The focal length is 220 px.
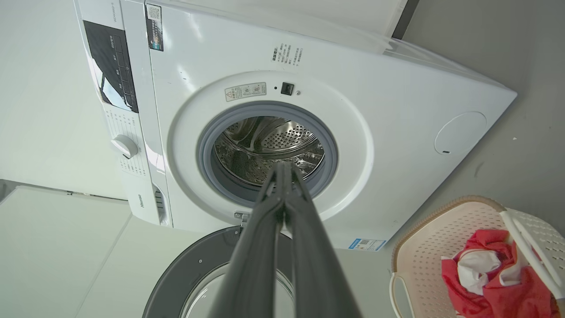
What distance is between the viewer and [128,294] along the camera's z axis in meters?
0.877

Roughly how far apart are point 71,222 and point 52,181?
1.403 ft

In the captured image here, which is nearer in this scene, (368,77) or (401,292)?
(368,77)

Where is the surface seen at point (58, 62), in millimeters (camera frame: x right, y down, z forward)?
(-938, -400, 877)

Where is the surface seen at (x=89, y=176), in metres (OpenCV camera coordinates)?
(-1.136, 0.115, 1.272)

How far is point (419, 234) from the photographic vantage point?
1.607 ft

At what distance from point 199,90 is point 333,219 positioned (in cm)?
50.2

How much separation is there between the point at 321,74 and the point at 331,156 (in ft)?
0.672

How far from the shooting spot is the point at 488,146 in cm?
48.8

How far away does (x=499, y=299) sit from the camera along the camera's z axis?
33.4 cm

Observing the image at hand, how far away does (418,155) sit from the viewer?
1.650ft

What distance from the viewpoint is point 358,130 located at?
1.565 feet

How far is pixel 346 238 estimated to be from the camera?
72.0 centimetres

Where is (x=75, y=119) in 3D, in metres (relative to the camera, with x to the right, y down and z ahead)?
(-1.012, -0.183, 1.048)

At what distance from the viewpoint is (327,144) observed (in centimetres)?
49.9

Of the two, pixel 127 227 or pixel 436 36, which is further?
pixel 127 227

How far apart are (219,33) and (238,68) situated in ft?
0.196

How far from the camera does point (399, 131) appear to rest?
18.13 inches

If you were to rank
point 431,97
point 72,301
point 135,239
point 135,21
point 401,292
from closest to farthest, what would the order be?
point 135,21
point 431,97
point 401,292
point 72,301
point 135,239

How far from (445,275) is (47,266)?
1.468 metres

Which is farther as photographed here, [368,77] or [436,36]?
[436,36]

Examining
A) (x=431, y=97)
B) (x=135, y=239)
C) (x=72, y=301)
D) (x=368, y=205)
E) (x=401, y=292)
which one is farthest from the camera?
(x=135, y=239)

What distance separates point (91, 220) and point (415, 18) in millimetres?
1769
